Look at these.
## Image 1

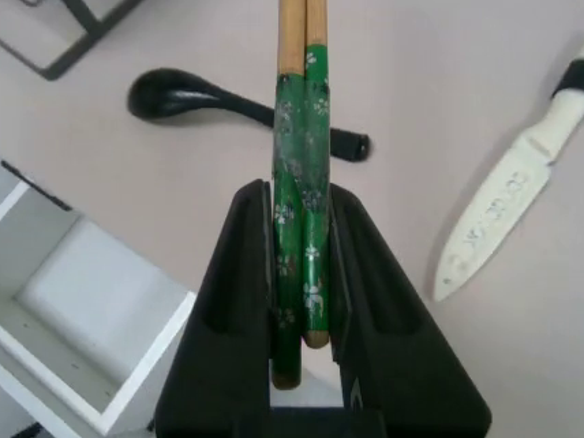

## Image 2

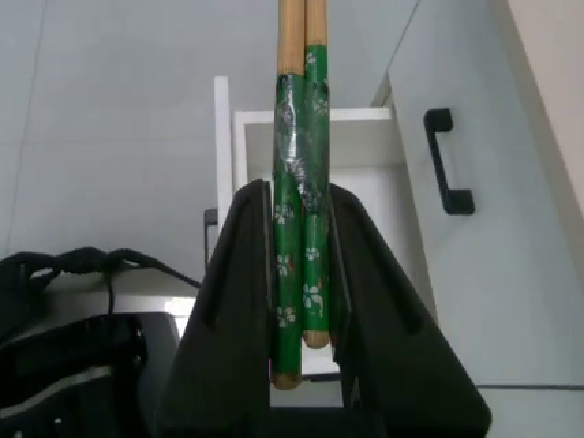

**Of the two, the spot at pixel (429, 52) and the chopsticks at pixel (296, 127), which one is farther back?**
the spot at pixel (429, 52)

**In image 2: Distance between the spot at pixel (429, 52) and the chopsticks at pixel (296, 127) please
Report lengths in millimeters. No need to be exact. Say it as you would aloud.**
four hundred seven millimetres

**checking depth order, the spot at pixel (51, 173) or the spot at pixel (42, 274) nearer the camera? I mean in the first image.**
the spot at pixel (51, 173)

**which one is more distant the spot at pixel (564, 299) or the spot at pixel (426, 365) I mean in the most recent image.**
the spot at pixel (564, 299)

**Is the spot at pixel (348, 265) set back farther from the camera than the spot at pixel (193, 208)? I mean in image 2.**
no

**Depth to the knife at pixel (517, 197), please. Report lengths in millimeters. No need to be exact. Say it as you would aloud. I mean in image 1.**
two hundred eighty-four millimetres

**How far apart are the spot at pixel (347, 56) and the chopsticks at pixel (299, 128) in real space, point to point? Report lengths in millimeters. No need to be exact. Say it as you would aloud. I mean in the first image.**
two hundred sixty-four millimetres

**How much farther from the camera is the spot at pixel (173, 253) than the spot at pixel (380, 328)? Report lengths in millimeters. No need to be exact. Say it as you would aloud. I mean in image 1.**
one hundred ninety millimetres

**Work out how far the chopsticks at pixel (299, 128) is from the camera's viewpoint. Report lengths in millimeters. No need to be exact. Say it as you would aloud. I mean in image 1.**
one hundred four millimetres

